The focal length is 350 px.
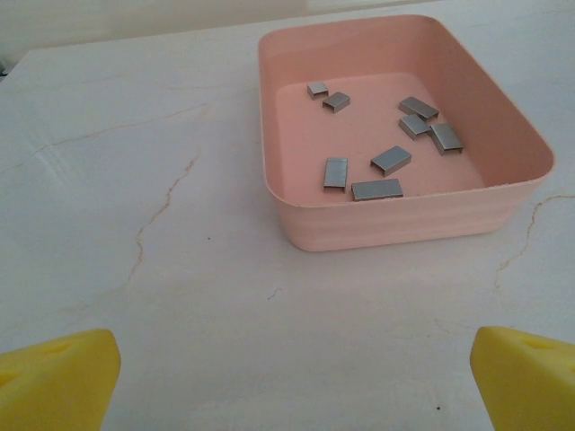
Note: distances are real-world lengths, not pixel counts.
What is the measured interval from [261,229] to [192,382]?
8.5cm

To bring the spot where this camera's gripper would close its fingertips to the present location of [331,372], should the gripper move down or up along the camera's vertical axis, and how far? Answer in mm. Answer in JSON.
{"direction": "down", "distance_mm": 31}

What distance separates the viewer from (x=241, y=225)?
0.203 meters

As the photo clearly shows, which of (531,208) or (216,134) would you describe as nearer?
(531,208)

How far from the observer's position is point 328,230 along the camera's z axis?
16.8 centimetres

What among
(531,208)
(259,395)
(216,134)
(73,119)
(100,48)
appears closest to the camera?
(259,395)

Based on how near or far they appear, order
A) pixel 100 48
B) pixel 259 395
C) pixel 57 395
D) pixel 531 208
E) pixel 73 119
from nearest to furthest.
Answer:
pixel 57 395
pixel 259 395
pixel 531 208
pixel 73 119
pixel 100 48

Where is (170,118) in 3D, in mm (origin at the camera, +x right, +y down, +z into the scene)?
(-94, -77, 281)

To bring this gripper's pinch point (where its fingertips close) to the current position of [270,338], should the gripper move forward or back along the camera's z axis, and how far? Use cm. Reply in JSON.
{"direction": "forward", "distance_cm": 6.5}

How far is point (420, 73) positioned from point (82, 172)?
266mm

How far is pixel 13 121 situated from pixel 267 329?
0.972 feet

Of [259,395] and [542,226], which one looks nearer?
[259,395]

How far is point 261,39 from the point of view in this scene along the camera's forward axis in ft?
0.838

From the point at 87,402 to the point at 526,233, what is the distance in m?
0.202

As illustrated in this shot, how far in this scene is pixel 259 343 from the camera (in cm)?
15.7

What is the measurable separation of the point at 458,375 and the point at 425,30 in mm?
234

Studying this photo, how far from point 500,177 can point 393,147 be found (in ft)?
0.214

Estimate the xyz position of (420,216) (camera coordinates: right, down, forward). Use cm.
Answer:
(6.1, 0.1, 16.4)

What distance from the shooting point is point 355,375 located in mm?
145

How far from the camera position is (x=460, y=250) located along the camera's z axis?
0.180 meters

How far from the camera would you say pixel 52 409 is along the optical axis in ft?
0.232

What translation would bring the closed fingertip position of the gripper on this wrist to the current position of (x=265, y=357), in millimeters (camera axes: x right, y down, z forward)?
(-11, 27, 59)

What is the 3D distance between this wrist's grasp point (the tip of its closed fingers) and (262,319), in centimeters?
7.4

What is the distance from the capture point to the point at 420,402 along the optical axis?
0.137 meters

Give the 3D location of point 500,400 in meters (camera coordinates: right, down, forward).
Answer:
(0.050, 0.043, 0.082)

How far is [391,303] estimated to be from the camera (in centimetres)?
16.4
